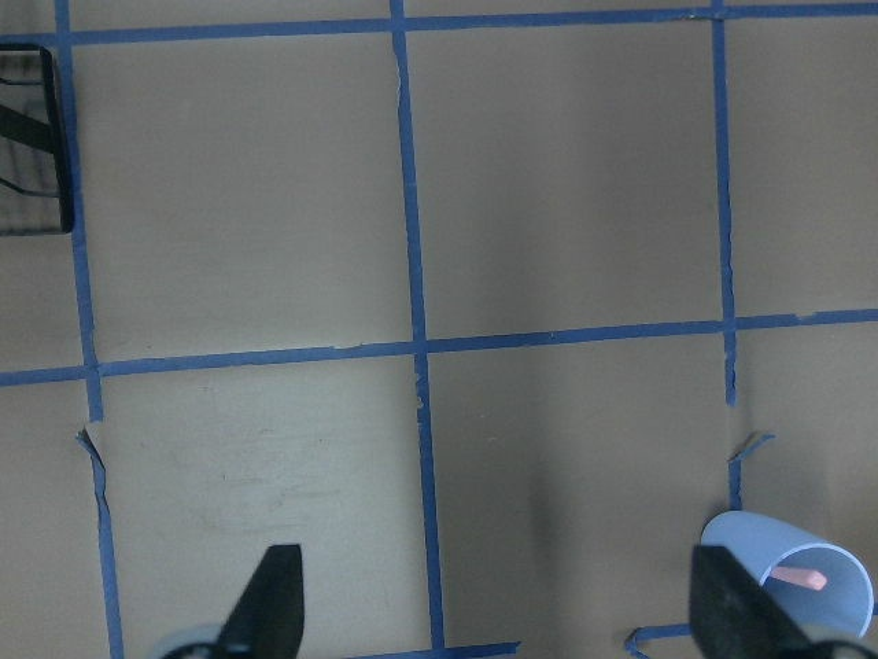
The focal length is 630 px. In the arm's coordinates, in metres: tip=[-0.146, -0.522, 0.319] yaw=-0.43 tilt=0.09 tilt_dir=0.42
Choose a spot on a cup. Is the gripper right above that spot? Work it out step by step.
Cup: pixel (789, 578)
Going straight down, the gripper lands at: (434, 391)
Gap right in the picture: about 0.238 m
Gap up in the picture: about -0.124 m
Picture right, in the arm's axes = (cos(yaw), sin(yaw)) = (cos(-0.43), sin(-0.43)) = (0.909, -0.417)
Picture up, in the arm's axes = (-sin(yaw), cos(yaw)) = (0.417, 0.909)
Move = gap right * picture right + gap up * picture up = 0.238 * (0.909, -0.417) + (-0.124) * (0.417, 0.909) = (0.165, -0.212) m
Goal = tip + move = (-0.146, -0.522) + (0.165, -0.212) = (0.019, -0.734) m
Length of the move = sqrt(0.165^2 + (-0.212)^2) = 0.269 m
Lined up (within 0.02 m)? 0.269 >= 0.02, so no
